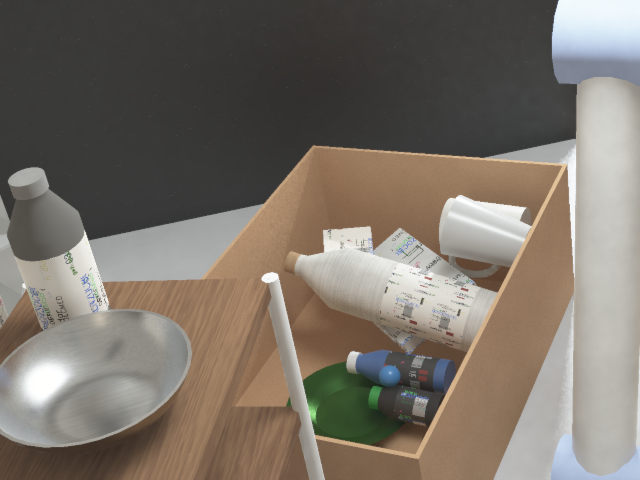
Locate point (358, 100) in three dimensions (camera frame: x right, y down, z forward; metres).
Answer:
(0.068, -0.245, 2.021)

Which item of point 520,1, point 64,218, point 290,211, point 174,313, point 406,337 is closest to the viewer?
point 64,218

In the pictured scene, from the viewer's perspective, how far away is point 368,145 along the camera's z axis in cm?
207.0

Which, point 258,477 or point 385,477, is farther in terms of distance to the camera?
point 385,477

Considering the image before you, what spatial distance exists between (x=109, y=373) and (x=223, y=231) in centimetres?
110.7

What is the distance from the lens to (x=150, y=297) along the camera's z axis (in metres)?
1.04

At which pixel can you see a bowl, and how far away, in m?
[92, 381], 0.945 m

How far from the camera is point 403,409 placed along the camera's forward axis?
1.50m

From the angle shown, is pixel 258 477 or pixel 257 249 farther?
pixel 257 249

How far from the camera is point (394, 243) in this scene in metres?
1.70

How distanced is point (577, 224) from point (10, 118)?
115.5 centimetres

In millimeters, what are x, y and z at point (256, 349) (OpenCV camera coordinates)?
(-93, 160, 1680)

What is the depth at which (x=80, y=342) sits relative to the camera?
96.0 cm

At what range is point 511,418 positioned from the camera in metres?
1.49

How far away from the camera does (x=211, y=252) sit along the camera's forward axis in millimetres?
1998

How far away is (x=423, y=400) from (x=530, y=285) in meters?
0.21

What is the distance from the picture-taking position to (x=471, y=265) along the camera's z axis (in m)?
1.79

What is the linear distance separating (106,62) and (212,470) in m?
1.03
